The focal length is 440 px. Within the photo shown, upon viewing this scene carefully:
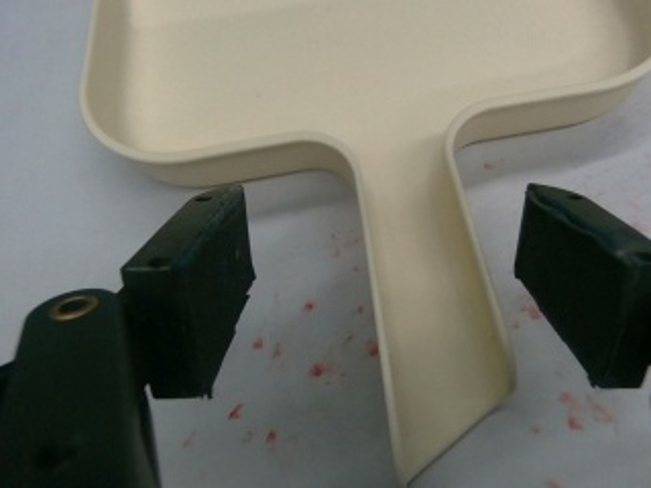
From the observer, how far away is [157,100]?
15.7cm

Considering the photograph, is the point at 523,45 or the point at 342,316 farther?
the point at 523,45

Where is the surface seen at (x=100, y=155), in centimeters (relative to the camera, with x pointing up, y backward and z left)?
(2.9, -15.2, 7.4)

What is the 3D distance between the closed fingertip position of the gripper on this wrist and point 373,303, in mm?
23

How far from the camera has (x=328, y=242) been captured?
0.417ft

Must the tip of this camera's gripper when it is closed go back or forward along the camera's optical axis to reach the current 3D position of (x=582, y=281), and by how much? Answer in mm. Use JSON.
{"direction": "back", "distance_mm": 28}

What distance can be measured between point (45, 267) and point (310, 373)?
8.7 cm

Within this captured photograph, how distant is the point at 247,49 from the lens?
160 mm

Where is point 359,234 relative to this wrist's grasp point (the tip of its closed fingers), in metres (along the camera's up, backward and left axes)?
(-0.002, -0.020, 0.004)

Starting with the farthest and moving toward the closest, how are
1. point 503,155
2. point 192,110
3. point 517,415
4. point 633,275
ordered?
point 192,110, point 503,155, point 517,415, point 633,275

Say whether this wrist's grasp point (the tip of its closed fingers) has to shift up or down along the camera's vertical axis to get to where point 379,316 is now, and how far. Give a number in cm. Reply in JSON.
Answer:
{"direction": "down", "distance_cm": 2.3}

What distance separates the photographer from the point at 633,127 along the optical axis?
12.6 cm

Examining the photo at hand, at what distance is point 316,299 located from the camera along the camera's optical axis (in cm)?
12.1

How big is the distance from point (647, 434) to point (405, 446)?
0.056 meters

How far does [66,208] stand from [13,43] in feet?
0.272

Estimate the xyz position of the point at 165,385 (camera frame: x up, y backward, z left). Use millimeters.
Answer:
(-25, -79, 28)

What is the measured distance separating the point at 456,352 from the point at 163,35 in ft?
0.500

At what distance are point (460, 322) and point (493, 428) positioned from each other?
2.6 cm

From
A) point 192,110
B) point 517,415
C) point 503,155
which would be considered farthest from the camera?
point 192,110

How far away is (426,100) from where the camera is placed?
0.141m

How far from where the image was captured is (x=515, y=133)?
0.128 meters

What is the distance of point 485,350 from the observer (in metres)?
0.109

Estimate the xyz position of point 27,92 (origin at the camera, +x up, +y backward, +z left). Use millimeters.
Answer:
(55, -168, 107)

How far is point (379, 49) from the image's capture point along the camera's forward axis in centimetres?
15.2

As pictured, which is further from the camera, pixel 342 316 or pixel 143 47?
pixel 143 47

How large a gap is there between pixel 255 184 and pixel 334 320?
0.050 m
